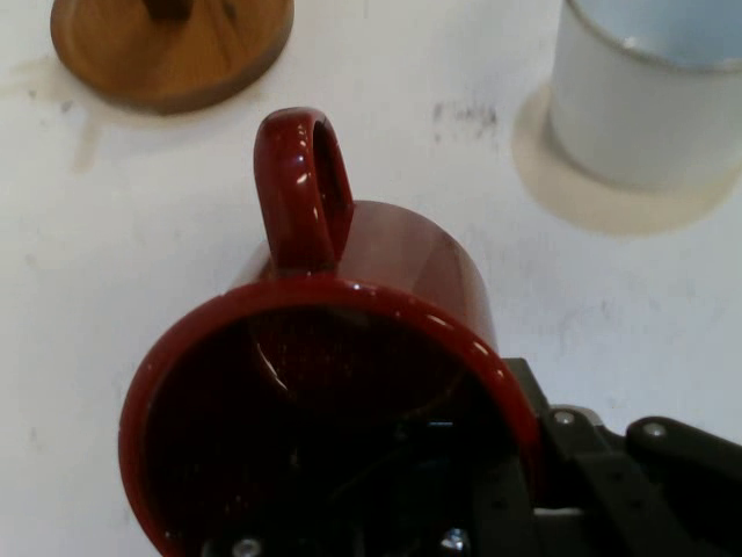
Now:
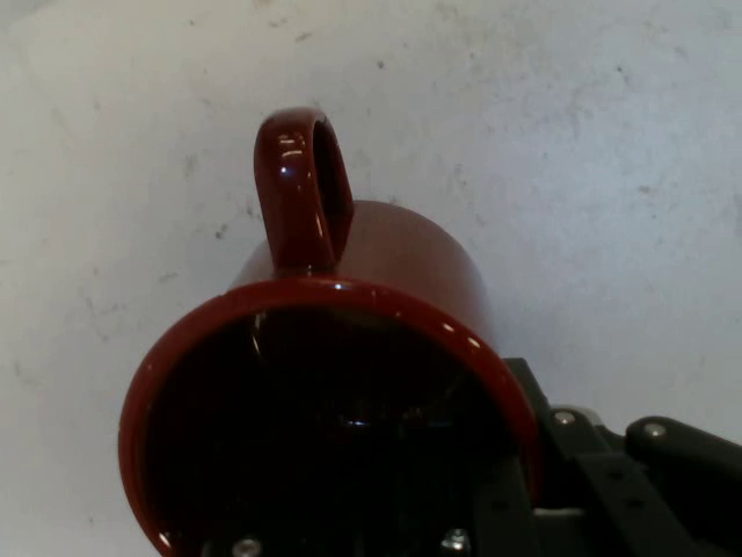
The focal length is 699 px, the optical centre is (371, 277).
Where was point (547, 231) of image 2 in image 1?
hidden
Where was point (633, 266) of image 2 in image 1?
hidden
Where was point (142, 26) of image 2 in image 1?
[233, 184]
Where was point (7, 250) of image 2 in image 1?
[59, 331]
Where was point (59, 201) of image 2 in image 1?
[120, 301]
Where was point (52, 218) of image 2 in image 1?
[109, 314]
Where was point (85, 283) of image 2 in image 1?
[119, 375]
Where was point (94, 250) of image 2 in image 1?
[137, 348]
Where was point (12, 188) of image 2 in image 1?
[82, 282]
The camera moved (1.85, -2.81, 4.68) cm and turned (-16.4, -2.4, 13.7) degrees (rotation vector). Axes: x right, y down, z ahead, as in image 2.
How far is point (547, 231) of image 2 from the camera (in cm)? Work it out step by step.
In image 1: hidden, so can't triangulate
Depth by eye ≈ 26.1 cm
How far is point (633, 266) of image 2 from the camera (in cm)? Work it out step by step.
In image 1: hidden, so can't triangulate
Depth by eye ≈ 25.3 cm
